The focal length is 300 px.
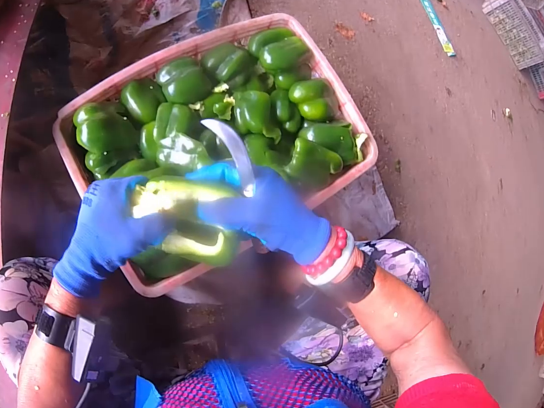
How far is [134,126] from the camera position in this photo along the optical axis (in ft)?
1.468

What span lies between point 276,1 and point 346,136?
639 mm

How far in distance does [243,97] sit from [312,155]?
5.94 inches

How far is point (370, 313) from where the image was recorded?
31.7cm

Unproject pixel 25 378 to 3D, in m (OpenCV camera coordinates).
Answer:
(-0.237, 0.177, 0.185)

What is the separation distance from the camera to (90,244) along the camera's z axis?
241 millimetres

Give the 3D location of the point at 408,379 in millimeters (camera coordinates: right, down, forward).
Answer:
(154, 180, 258)

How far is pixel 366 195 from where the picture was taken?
88.4cm

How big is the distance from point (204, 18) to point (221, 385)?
2.938ft

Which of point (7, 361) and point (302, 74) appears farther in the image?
point (302, 74)

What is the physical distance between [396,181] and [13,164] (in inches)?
43.45

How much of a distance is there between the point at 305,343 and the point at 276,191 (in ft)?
0.776

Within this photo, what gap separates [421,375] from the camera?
0.240 metres

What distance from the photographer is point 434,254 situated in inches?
38.91

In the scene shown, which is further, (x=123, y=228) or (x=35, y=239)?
(x=35, y=239)

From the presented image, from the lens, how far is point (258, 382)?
9.88 inches

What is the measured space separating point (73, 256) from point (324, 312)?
0.281m

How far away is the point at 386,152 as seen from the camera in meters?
0.930

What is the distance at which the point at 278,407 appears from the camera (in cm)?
21.1

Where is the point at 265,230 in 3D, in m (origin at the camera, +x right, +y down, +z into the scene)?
(-0.006, 0.026, 0.290)
